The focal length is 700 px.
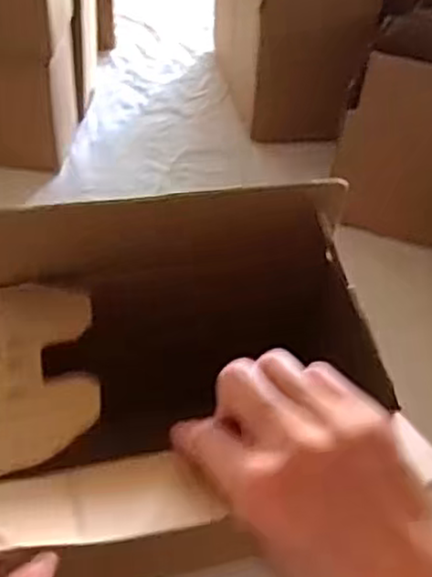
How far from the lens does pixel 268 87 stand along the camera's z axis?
0.780 m

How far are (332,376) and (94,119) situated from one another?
1.962 feet

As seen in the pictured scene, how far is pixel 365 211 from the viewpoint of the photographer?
0.761 m

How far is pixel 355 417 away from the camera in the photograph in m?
0.306

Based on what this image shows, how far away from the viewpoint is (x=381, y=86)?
0.695m

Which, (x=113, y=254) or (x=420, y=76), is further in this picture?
(x=420, y=76)

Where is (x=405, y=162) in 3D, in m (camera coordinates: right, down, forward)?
(0.197, -0.131, 0.720)

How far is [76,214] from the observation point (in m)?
0.416

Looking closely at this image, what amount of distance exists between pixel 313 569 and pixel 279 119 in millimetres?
598

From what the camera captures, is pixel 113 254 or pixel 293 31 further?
pixel 293 31

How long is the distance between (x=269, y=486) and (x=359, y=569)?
0.053 meters

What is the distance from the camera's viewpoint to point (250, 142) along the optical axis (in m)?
0.830

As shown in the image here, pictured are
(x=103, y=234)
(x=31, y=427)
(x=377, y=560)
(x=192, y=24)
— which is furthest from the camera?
(x=192, y=24)

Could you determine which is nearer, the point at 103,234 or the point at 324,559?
the point at 324,559

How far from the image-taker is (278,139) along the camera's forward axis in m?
0.821

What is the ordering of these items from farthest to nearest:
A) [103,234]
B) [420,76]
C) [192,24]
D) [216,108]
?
1. [192,24]
2. [216,108]
3. [420,76]
4. [103,234]

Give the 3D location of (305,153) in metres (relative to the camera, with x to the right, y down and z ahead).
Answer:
(0.104, -0.157, 0.811)

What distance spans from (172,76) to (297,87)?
0.714ft

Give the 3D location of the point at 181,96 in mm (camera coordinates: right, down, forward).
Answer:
(-44, -245, 899)

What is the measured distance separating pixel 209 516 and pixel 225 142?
59.6 cm

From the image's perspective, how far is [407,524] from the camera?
0.957 feet

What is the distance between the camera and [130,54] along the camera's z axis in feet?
3.135

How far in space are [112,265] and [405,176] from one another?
409 mm
